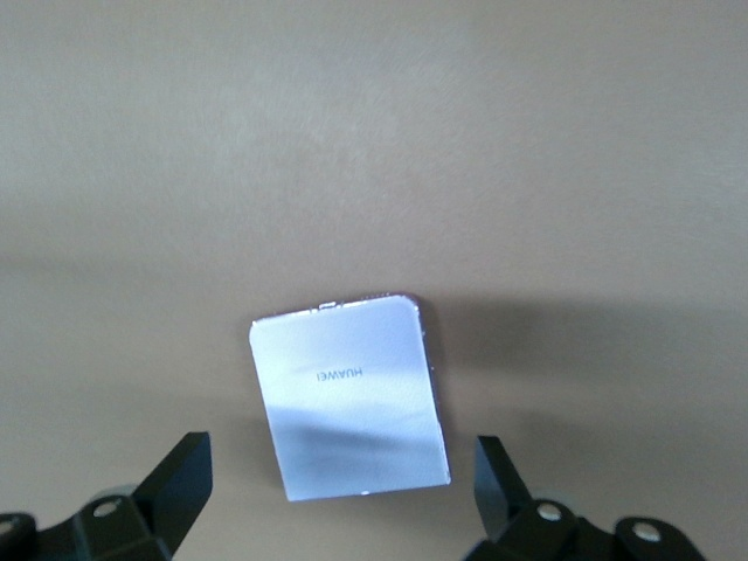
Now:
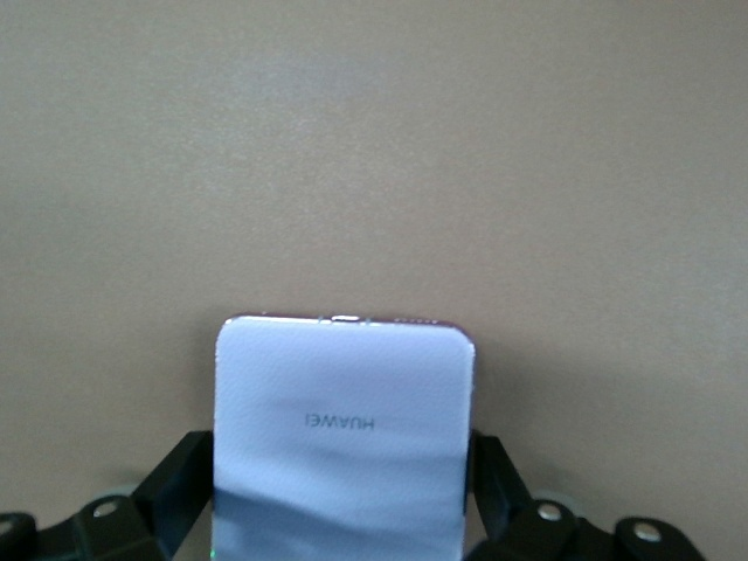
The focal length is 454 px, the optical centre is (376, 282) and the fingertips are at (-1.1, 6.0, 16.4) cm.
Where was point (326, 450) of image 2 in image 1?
[336, 393]
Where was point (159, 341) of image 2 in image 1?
[215, 346]
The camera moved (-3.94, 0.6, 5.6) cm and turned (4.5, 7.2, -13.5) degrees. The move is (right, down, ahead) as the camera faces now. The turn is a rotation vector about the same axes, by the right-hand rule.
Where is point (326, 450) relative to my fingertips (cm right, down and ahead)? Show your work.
In image 1: (336, 393)
Lens distortion: small
Corrected for the turn = (336, 393) rotated by (-4.5, -7.2, 13.5) degrees = (246, 414)
Parallax in x = 246 − 326 = -80 px
Pixels from centre = 246 − 376 = -130 px
Depth = (focal length × move right − pixels from centre × move ahead) ÷ parallax = (454 × (-3.94) − (-130) × 5.6) ÷ (-80) = (-1788.76 − (-728)) ÷ (-80) = -1060.76 ÷ (-80) = 13.3 cm
Right of the camera = (x − centre x) × depth ÷ focal length = (326 − 376) × 13.3 ÷ 454 = -1.5 cm
Down from the camera = (y − centre y) × depth ÷ focal length = (450 − 282) × 13.3 ÷ 454 = 4.9 cm
Offset = (right, down, depth) − fingertips = (-1.5, 4.9, 13.3) − (-1.1, 6.0, 16.4) = (-0.4, -1.1, -3.1) cm
Is that point where the fingertips would close? maybe
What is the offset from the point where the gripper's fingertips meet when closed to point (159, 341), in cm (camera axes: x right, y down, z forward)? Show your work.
In image 1: (215, 346)
Lens distortion: small
Corrected for the turn = (215, 346) rotated by (-4.5, -7.2, 13.5) degrees = (130, 338)
Parallax in x = 130 − 159 = -29 px
Pixels from centre = 130 − 376 = -246 px
Depth = (focal length × move right − pixels from centre × move ahead) ÷ parallax = (454 × (-3.94) − (-246) × 5.6) ÷ (-29) = (-1788.76 − (-1377.6)) ÷ (-29) = -411.16 ÷ (-29) = 14.2 cm
Right of the camera = (x − centre x) × depth ÷ focal length = (159 − 376) × 14.2 ÷ 454 = -6.8 cm
Down from the camera = (y − centre y) × depth ÷ focal length = (341 − 282) × 14.2 ÷ 454 = 1.8 cm
Offset = (right, down, depth) − fingertips = (-6.8, 1.8, 14.2) − (-1.1, 6.0, 16.4) = (-5.7, -4.2, -2.2) cm
Is that point where the fingertips would close? no
